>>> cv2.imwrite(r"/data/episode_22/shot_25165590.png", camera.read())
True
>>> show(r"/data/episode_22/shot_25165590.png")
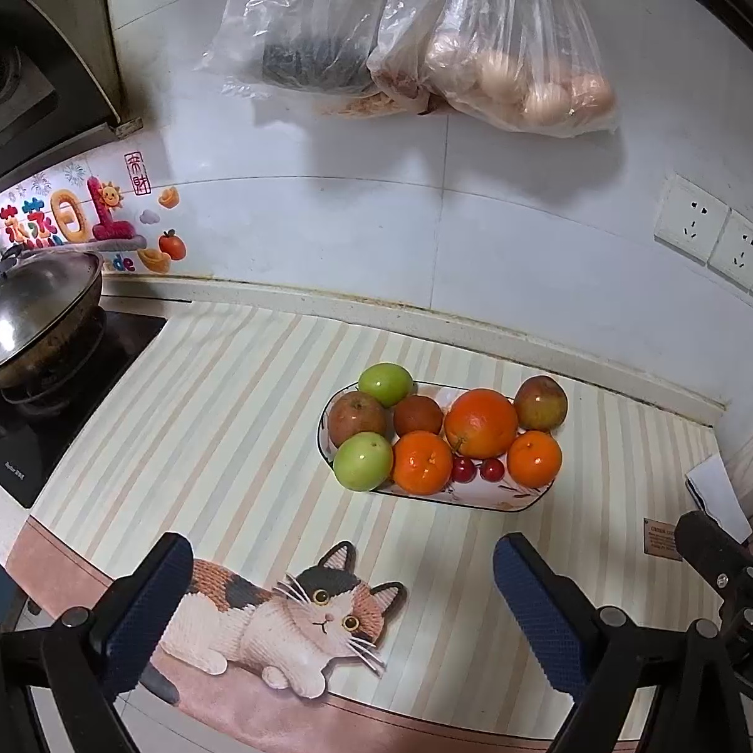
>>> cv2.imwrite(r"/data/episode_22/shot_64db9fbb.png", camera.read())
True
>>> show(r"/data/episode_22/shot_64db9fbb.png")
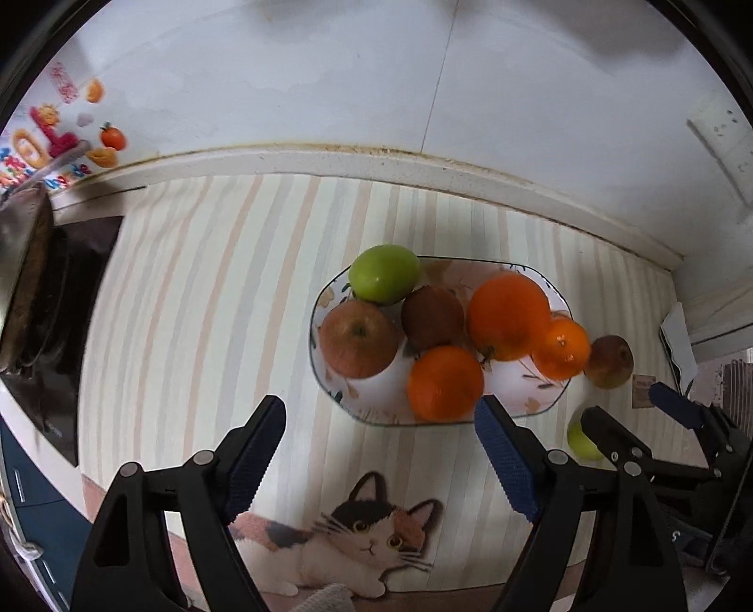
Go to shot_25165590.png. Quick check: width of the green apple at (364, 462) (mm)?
57 millimeters.
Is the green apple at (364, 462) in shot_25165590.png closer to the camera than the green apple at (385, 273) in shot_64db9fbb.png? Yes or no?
No.
